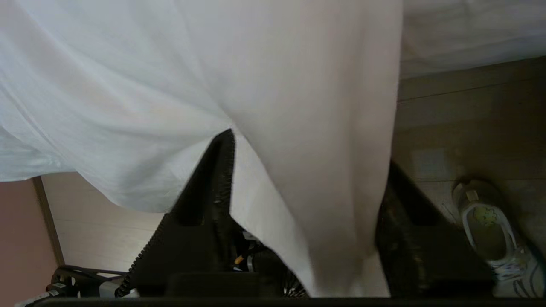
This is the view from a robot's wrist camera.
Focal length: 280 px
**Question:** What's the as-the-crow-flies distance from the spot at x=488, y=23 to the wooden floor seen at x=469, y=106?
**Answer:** 596 mm.

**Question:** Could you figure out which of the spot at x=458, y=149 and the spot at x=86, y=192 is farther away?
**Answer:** The spot at x=86, y=192.

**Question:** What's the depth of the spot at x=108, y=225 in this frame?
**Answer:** 1383 mm.

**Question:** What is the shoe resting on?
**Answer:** The floor

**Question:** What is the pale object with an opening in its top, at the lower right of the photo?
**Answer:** A shoe

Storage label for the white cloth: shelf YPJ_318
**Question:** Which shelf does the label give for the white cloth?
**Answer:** Shelf YPJ_318

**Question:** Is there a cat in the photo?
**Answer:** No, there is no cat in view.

